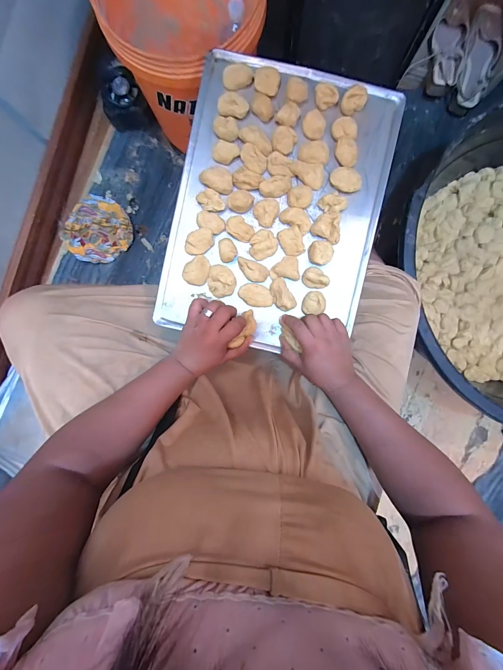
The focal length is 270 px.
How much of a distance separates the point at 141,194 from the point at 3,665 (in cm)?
89.7

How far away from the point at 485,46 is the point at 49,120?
111.0cm

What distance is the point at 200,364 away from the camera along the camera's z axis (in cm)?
41.4

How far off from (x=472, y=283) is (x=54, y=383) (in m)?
0.943

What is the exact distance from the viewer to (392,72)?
2.182ft

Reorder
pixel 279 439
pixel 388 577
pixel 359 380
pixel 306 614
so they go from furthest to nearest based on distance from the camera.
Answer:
1. pixel 359 380
2. pixel 279 439
3. pixel 388 577
4. pixel 306 614

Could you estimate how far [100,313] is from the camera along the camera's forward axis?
0.432 m

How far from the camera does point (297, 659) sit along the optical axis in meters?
0.149

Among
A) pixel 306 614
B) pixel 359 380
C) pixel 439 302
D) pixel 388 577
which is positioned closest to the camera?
pixel 306 614

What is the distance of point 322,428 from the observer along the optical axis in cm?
41.4

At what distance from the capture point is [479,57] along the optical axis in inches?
28.06

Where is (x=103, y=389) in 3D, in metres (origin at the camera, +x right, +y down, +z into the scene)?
(-0.216, 0.079, 0.403)

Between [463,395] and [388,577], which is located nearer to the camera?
[388,577]

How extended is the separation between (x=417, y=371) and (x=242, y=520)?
744mm

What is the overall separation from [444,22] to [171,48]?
709mm

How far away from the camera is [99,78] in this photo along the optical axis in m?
0.722

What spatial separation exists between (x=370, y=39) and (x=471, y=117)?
0.319 meters

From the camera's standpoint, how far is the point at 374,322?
0.469 meters

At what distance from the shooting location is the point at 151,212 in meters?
0.812

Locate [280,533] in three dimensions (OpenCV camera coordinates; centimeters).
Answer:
(2.3, 15.7, 21.7)

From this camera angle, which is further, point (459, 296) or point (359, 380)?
point (459, 296)

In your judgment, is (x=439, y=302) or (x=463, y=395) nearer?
(x=463, y=395)

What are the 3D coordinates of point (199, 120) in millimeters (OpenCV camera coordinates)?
(-84, -346, 443)
